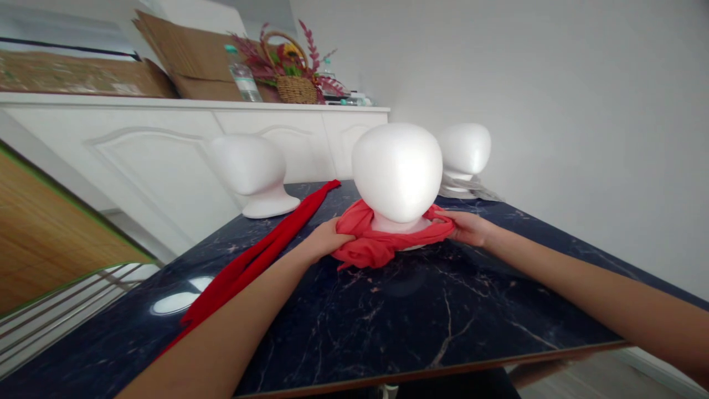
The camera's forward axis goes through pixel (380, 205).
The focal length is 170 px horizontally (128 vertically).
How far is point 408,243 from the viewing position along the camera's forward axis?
1.009 ft

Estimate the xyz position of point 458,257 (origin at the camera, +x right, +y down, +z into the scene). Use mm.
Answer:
(141, 126, 315)

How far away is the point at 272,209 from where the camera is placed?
499mm

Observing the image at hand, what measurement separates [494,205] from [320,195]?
577 mm

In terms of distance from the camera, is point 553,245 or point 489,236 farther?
point 553,245

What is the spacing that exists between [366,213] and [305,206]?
0.878 feet

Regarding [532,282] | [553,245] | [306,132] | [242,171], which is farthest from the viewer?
[306,132]

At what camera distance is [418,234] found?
0.311 meters

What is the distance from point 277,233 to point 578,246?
62.1 cm

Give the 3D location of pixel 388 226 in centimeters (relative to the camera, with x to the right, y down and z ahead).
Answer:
(1.5, 5.5, 34.0)

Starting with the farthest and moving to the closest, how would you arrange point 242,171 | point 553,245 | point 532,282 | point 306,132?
point 306,132
point 242,171
point 553,245
point 532,282

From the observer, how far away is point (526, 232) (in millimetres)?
375

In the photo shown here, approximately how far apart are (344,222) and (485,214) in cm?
36.7

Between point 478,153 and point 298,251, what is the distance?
55.5cm

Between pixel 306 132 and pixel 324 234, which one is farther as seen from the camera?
pixel 306 132

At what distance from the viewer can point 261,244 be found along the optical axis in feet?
1.196

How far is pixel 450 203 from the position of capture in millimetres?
553

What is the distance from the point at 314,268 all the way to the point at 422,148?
0.309 metres

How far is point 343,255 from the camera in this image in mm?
285

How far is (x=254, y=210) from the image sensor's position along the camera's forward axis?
50.4 centimetres

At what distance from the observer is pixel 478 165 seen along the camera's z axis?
52.3cm

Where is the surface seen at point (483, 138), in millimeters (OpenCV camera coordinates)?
(290, -250, 495)

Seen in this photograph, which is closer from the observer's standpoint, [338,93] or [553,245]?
[553,245]
